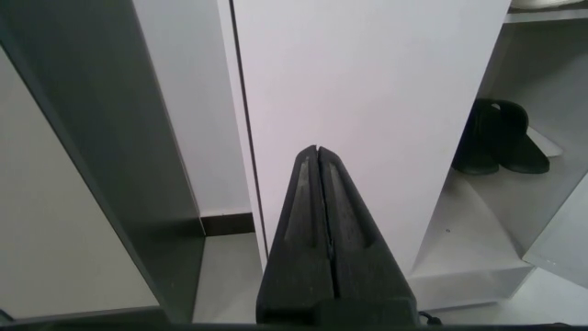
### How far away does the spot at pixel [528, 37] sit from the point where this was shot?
roughly 458 millimetres

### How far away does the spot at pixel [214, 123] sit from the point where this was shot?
roughly 546 millimetres

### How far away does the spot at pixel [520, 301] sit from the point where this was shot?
roughly 563 millimetres

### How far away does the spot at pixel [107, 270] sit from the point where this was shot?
roughly 389 millimetres

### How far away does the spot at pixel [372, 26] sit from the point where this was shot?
roughly 238 millimetres

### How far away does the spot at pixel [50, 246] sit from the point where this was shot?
roughly 354 millimetres

